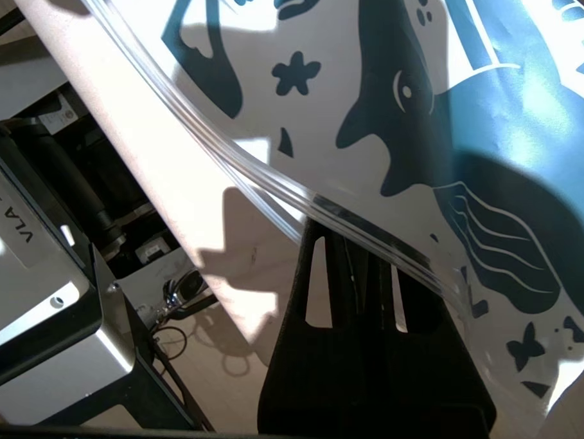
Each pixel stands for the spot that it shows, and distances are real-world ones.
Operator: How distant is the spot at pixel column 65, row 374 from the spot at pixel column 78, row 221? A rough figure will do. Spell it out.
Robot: One hundred fifty-three millimetres
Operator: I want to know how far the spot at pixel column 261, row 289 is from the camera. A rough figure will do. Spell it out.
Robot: Two hundred twenty-one millimetres
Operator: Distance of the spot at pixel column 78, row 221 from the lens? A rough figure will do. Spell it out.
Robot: Four hundred fifty-five millimetres
